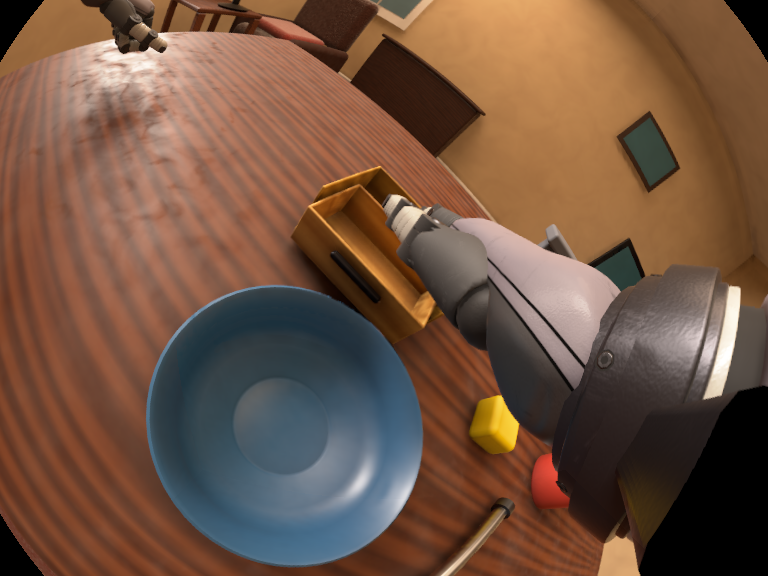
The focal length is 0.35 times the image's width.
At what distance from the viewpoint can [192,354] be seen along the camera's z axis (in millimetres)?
108

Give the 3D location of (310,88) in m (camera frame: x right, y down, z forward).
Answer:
(-0.140, -0.381, 0.400)

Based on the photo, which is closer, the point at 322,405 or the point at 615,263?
the point at 322,405

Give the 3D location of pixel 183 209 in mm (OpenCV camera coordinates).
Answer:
(-160, -63, 167)

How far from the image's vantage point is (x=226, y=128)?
0.231m

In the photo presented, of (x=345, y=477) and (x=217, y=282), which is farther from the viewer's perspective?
(x=217, y=282)

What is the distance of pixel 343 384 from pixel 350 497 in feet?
0.252

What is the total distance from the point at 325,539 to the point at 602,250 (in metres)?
3.712

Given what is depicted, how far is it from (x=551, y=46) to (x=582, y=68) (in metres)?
0.402

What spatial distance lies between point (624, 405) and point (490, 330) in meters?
0.041

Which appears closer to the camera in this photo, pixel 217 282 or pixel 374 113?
pixel 217 282

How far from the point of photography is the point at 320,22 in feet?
5.332

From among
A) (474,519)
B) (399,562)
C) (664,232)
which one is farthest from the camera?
(664,232)

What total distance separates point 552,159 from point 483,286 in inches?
128.06

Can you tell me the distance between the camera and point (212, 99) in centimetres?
23.6

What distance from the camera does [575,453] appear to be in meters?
0.033

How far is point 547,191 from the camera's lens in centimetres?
256.2

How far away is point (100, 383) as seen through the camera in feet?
0.277

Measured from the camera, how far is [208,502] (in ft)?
0.254

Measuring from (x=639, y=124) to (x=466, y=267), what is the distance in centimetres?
350.4

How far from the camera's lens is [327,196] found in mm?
216

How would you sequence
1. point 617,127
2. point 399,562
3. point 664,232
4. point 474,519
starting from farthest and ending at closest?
1. point 664,232
2. point 617,127
3. point 474,519
4. point 399,562

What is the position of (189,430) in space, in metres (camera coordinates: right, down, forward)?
(-0.100, 0.073, 0.099)
